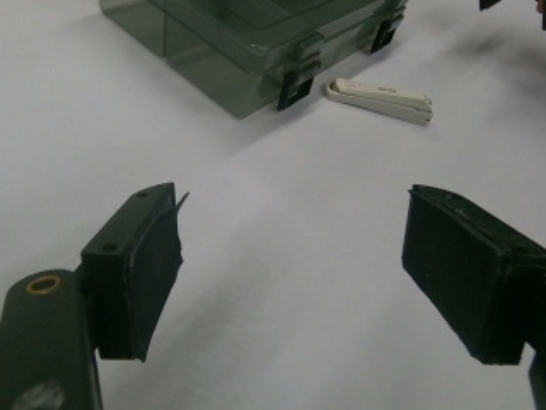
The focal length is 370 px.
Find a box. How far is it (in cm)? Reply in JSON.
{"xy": [249, 46], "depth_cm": 17.5}
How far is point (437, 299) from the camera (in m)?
0.091
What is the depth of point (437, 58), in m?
0.309
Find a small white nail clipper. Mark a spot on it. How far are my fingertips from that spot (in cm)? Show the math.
Where the fingertips would meet: at (287, 211), depth: about 11.2 cm
Small white nail clipper: at (403, 105), depth: about 23.8 cm
Ahead = object depth - fingertip depth = 23.8 - 11.2 = 12.6 cm
Right of the fingertips: about 8.6 cm
Down from the fingertips: about -6.6 cm
Total distance = sqrt(ahead^2 + right^2 + down^2) = sqrt(12.6^2 + 8.6^2 + (-6.6)^2) = 16.6 cm
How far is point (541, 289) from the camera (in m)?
0.071
